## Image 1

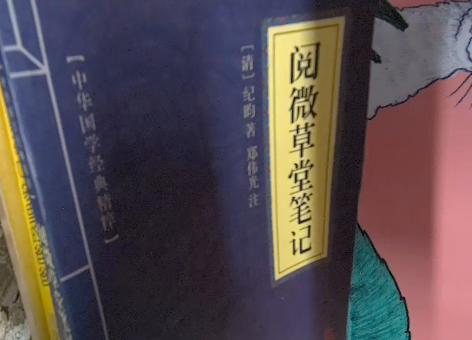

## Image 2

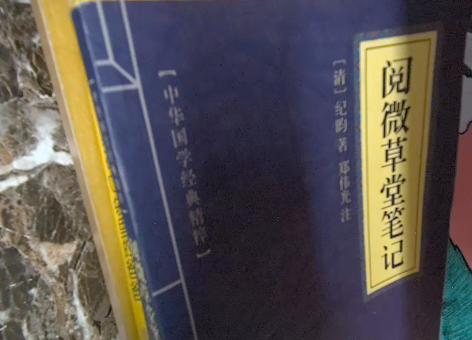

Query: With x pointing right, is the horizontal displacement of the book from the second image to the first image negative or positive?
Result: negative
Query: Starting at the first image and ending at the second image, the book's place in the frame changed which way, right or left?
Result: right
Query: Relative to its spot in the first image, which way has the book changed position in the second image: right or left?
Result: right
